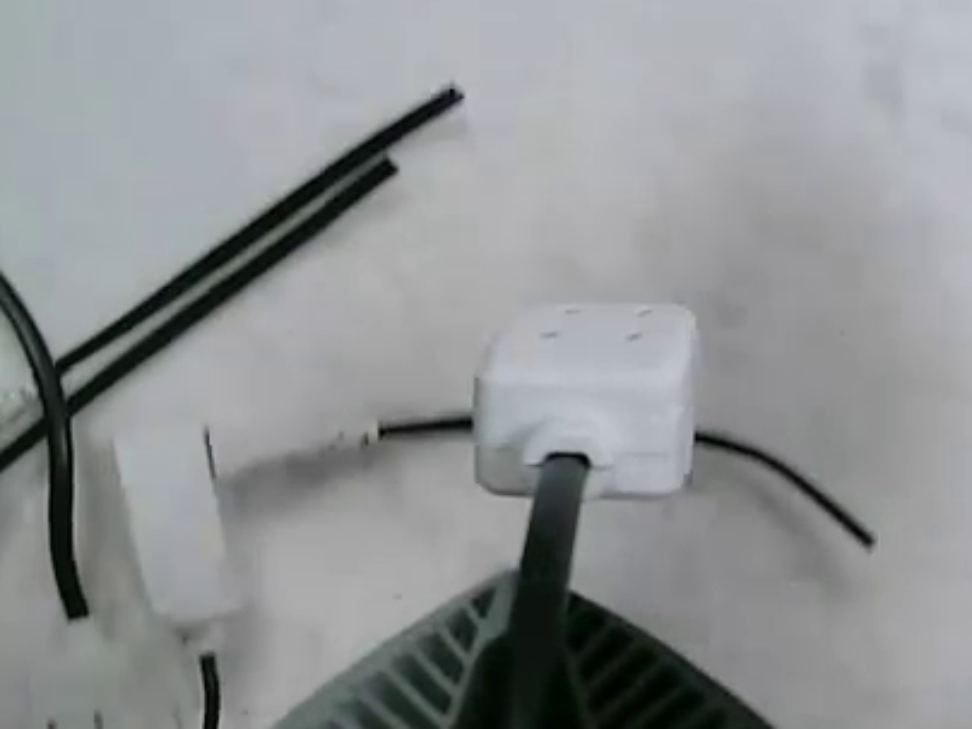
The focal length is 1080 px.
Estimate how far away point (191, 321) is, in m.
0.276
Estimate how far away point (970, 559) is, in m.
0.271
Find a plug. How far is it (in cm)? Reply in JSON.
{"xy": [590, 381], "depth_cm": 15.1}
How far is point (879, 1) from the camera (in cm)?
26.7
